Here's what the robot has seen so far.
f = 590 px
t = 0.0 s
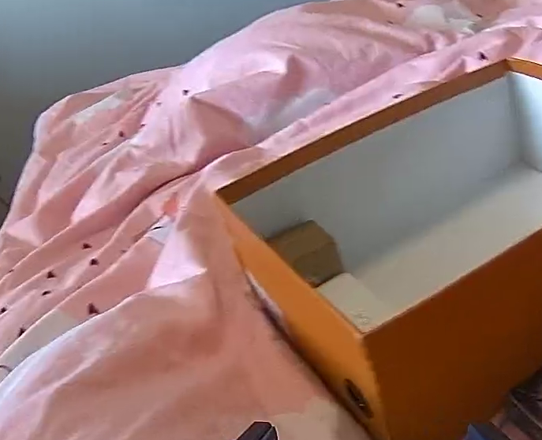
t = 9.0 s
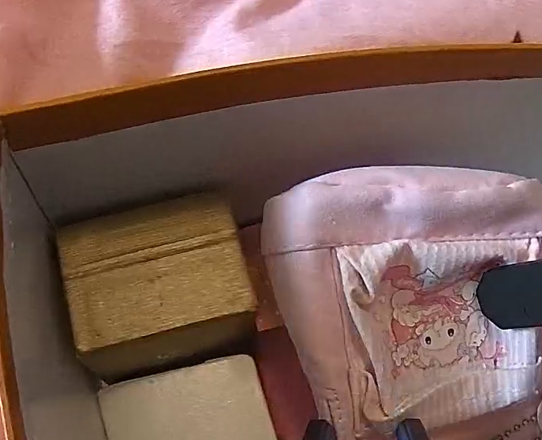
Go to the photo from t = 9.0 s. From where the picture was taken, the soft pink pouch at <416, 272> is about 15.1 cm away.
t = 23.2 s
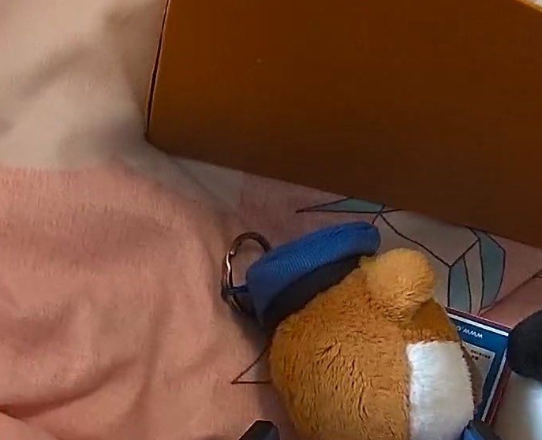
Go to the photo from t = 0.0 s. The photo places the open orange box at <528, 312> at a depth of 30.4 cm.
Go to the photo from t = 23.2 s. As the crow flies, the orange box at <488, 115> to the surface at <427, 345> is 6.9 cm.
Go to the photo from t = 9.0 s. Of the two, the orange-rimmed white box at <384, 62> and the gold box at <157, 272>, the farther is the gold box.
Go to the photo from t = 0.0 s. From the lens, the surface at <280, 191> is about 46.5 cm away.
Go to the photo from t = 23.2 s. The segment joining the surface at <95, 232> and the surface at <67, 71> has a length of 5.4 cm.
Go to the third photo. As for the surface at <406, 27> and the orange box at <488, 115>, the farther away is the orange box at <488, 115>.
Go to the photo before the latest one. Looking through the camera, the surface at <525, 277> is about 13.7 cm away.
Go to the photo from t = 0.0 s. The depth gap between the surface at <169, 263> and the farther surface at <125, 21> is 151.9 cm.
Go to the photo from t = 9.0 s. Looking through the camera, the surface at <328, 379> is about 14.9 cm away.
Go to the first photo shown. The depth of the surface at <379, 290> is 46.3 cm.
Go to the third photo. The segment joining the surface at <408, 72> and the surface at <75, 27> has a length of 10.7 cm.
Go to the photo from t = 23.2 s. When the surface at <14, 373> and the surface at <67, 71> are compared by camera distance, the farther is the surface at <67, 71>.
